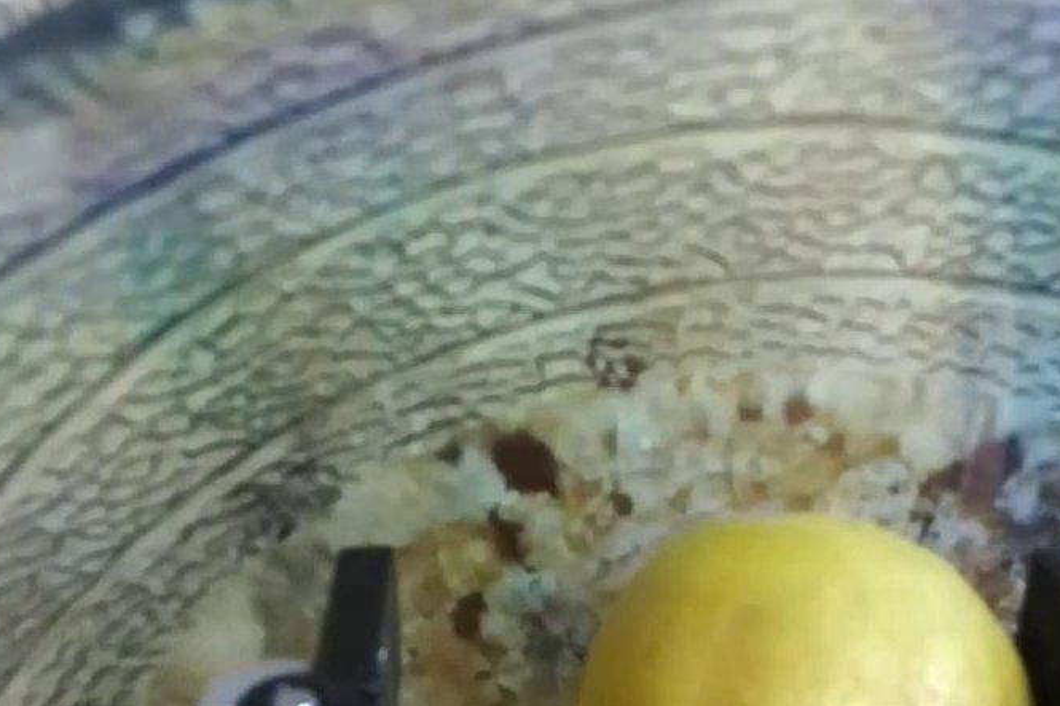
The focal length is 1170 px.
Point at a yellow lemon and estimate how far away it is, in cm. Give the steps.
Pixel: (805, 686)
Endpoints: (577, 691), (1023, 675)
Span in the image = √((1023 − 577)² + (691 − 675)²) = 446 px
Real span ≈ 5.2 cm
Depth = focal length × real span / span in the image = 1170 × 5.2 / 446 = 13.6 cm
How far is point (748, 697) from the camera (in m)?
0.128
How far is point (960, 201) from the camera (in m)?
0.121
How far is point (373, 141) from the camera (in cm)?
9.9
